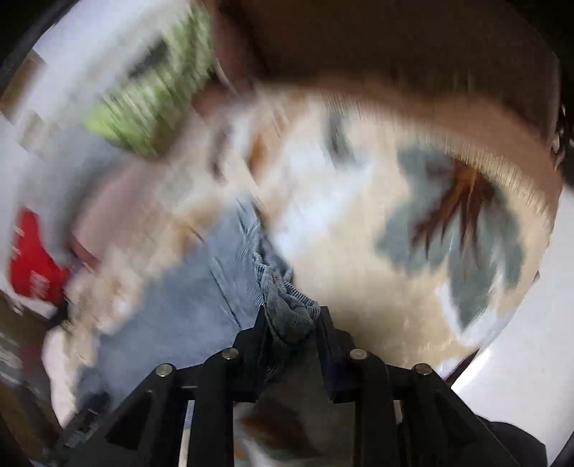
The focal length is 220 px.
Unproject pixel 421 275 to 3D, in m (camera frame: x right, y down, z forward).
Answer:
(0.088, 0.015, 0.129)

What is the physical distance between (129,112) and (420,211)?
26.11 inches

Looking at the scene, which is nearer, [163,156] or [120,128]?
[120,128]

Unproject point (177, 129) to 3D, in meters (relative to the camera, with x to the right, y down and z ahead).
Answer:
(-0.325, -0.352, 0.498)

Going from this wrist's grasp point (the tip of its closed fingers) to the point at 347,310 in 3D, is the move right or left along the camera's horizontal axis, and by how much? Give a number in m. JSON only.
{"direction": "right", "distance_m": 0.038}

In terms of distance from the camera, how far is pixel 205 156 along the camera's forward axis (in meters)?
0.417

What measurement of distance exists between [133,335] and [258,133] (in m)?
0.391

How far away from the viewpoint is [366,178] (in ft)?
0.602

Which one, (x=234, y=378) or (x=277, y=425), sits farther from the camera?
(x=277, y=425)

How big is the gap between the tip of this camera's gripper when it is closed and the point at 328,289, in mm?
41

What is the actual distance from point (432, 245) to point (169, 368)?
0.170m

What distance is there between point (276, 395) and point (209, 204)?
0.259m

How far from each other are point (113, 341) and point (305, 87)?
614 millimetres

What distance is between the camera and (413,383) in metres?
0.065

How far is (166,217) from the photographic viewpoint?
1.249ft

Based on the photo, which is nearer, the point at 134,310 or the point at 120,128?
the point at 134,310

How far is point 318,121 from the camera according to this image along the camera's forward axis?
0.262 metres

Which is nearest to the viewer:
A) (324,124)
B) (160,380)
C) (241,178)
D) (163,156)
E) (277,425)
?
(160,380)

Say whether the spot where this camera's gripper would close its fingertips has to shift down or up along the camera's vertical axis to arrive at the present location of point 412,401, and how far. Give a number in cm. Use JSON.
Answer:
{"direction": "down", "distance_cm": 2.0}

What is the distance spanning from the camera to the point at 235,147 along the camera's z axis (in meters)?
0.354

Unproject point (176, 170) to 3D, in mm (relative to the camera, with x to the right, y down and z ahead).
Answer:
(-299, -214, 493)

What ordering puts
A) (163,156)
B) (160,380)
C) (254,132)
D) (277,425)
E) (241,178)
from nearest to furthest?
(160,380) < (277,425) < (241,178) < (254,132) < (163,156)

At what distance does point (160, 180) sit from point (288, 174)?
20.38 inches

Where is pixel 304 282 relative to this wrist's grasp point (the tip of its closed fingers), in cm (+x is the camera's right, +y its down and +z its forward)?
(0.9, -1.3, 4.2)

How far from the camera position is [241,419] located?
0.474 ft

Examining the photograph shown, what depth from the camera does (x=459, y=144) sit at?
14.6 cm

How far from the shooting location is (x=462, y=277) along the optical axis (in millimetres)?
112
